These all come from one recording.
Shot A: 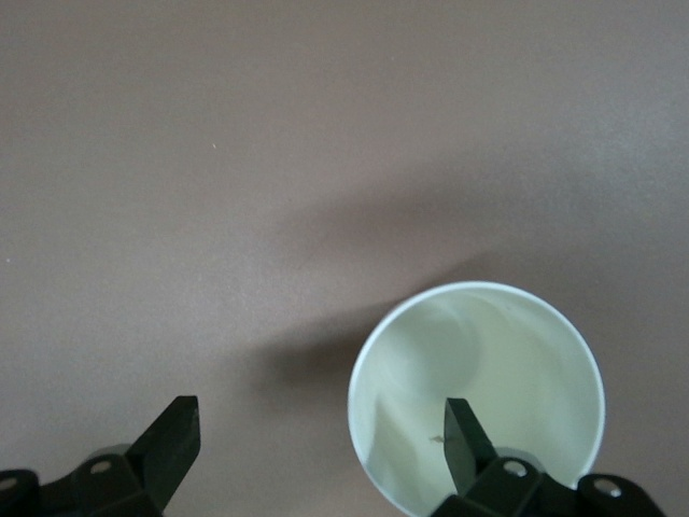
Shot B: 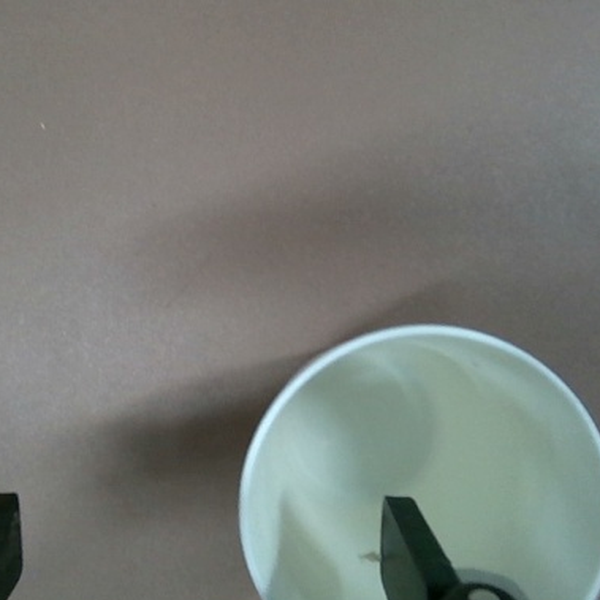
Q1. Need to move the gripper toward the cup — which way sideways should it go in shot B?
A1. Right

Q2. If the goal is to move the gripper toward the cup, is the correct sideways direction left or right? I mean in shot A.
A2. Right

